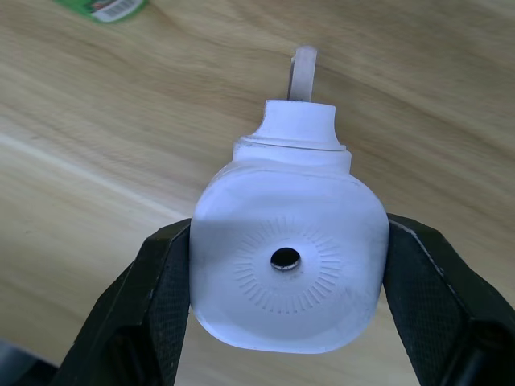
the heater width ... 0.049 meters
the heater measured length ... 0.097 meters
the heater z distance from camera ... 0.090 meters
